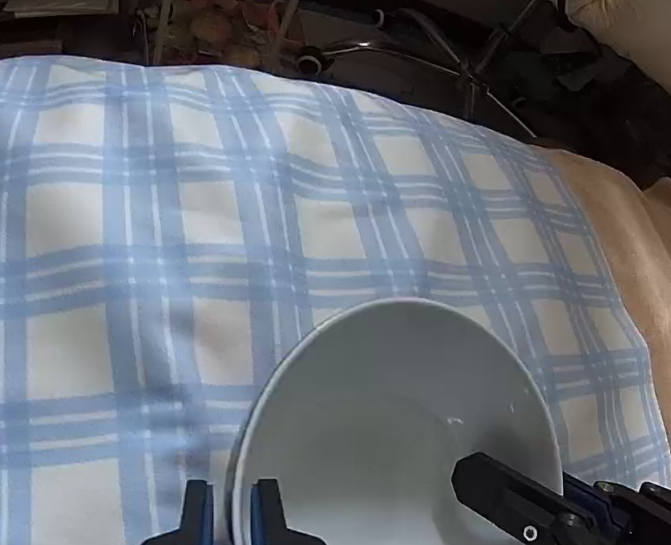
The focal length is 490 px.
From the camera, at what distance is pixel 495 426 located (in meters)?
0.158

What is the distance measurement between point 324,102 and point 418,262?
0.330ft

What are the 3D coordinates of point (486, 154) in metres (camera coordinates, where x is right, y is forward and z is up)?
(0.095, 0.292, 0.075)

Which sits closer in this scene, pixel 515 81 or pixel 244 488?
pixel 244 488

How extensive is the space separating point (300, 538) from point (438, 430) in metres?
0.085

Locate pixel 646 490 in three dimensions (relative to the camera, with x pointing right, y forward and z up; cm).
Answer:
(12.3, 14.7, -7.1)

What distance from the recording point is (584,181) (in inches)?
14.12

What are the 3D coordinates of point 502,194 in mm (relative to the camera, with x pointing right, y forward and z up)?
(97, 274, 47)

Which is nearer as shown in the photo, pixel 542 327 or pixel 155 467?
pixel 155 467

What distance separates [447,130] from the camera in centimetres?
29.2

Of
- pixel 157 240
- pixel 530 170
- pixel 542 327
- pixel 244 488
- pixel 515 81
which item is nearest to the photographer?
pixel 244 488

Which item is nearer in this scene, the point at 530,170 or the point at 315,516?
the point at 315,516

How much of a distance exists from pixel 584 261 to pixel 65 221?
0.278 meters

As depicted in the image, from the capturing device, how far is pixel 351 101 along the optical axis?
268mm

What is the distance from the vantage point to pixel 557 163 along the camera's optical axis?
1.171ft

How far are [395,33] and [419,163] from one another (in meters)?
1.021

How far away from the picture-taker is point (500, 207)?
0.873ft

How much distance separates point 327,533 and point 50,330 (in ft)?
0.364

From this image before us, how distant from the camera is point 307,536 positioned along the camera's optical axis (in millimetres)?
89

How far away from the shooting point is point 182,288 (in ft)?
0.526

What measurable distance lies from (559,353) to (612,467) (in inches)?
2.54

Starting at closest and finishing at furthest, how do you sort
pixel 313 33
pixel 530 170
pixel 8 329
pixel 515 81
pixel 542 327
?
pixel 8 329 → pixel 542 327 → pixel 530 170 → pixel 313 33 → pixel 515 81

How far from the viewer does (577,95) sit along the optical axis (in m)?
1.134
